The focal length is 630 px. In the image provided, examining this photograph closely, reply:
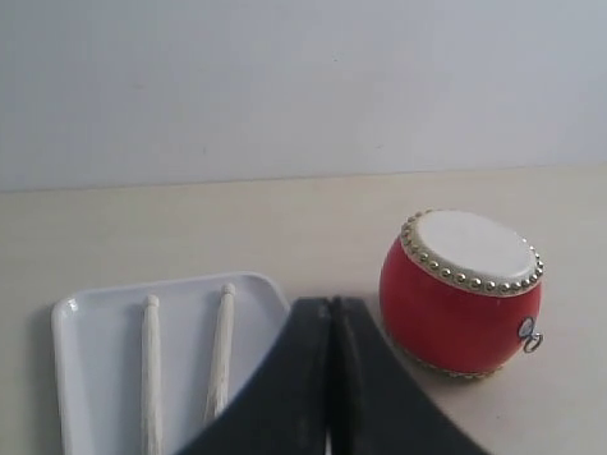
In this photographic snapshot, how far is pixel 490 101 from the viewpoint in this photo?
2.852 feet

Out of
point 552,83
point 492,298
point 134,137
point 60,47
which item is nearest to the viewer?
point 492,298

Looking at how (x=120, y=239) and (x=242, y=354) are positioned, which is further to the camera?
(x=120, y=239)

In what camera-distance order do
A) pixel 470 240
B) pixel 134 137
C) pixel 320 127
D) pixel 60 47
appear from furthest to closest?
pixel 320 127, pixel 134 137, pixel 60 47, pixel 470 240

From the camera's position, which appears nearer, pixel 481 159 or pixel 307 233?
pixel 307 233

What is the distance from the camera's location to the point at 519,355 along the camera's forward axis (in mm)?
578

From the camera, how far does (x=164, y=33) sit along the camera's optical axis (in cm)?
65.1

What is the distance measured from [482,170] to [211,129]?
43.0cm

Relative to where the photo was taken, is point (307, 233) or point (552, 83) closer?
point (307, 233)

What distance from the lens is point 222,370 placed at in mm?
510

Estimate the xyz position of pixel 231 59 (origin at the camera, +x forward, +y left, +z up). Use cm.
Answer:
(69.4, 8.0, 18.8)

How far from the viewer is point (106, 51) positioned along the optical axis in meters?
0.642

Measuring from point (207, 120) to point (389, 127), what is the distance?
249 millimetres

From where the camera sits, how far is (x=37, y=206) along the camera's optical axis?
2.238ft

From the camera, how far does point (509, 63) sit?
0.841m

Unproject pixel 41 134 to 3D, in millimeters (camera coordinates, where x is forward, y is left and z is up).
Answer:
(671, 274, 98)

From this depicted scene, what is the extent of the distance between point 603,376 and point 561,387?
2.02 inches

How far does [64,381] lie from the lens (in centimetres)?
47.5

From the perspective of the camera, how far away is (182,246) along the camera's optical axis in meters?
0.653

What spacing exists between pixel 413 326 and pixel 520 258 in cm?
10.6

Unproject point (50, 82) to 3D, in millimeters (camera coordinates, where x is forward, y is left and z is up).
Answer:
(641, 255, 147)

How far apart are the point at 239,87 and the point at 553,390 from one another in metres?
0.450

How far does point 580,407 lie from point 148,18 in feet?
1.774
